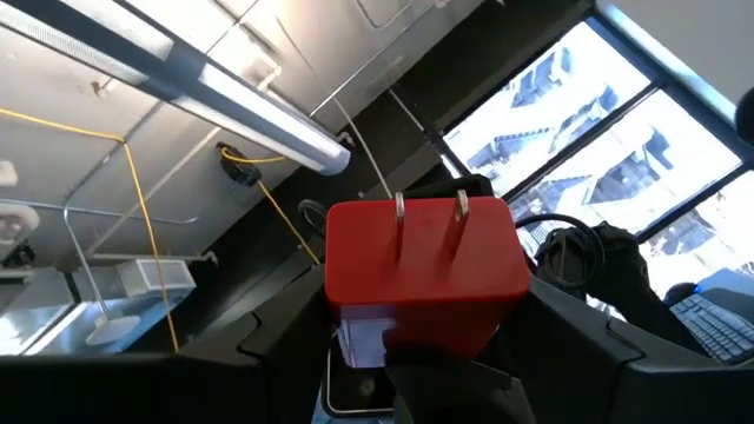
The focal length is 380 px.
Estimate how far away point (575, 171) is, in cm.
315.3
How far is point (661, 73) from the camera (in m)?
2.980
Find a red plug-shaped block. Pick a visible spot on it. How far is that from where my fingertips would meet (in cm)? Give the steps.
Where the fingertips would meet: at (415, 282), depth ≈ 11.0 cm
Red plug-shaped block: at (428, 271), depth ≈ 8.8 cm
Forward = object depth - fingertip depth = 8.8 - 11.0 = -2.2 cm
Right of the fingertips ≈ 0.1 cm
Down from the fingertips ≈ -0.6 cm
Distance = sqrt(forward^2 + right^2 + down^2) = sqrt((-2.2)^2 + 0.1^2 + (-0.6)^2) = 2.3 cm
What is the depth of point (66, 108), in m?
2.005
